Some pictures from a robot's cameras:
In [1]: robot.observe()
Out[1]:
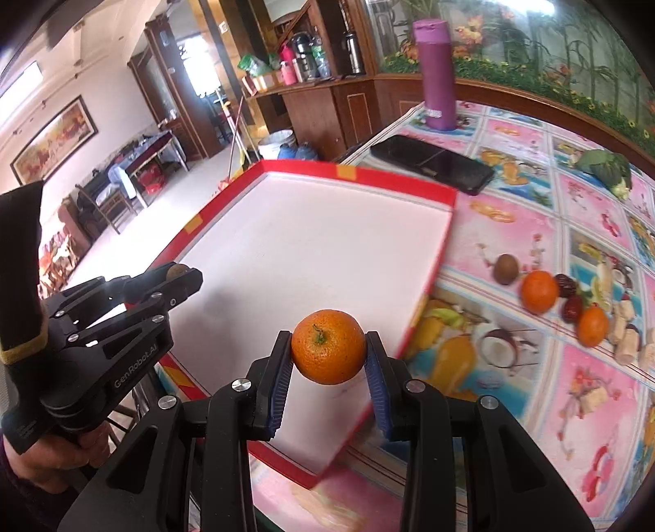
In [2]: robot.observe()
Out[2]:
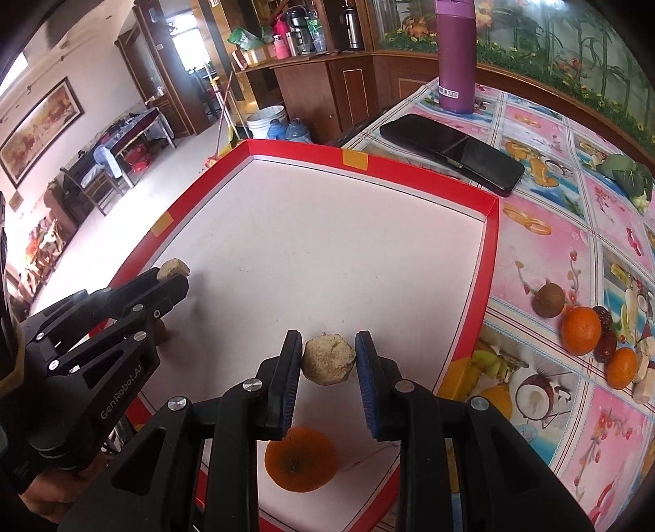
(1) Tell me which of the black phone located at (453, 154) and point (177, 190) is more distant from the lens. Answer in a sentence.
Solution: Point (177, 190) is deeper.
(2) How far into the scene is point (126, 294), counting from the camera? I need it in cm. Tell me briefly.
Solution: Looks like 12.7 cm.
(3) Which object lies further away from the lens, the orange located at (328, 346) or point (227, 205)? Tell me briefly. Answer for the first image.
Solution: Point (227, 205).
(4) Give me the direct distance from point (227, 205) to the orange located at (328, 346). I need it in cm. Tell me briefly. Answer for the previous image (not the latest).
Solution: Roughly 26.0 cm in a straight line.
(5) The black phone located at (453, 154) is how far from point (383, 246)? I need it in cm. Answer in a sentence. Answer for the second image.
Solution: The distance is about 14.5 cm.
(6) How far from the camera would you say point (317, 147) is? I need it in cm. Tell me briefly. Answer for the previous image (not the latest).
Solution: Looks like 153.9 cm.
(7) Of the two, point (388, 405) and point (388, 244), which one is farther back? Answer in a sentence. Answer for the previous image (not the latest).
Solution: Point (388, 244) is more distant.
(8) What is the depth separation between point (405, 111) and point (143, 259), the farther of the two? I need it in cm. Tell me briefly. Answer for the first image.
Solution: Roughly 73.9 cm.
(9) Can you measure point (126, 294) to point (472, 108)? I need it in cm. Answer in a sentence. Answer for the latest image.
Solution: The distance is about 49.0 cm.
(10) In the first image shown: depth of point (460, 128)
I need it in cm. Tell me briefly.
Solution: Close to 36.5 cm.
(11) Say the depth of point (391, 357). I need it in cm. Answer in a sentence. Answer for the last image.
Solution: I'd say 13.1 cm.
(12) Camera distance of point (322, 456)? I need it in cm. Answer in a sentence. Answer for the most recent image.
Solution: Its depth is about 8.9 cm.
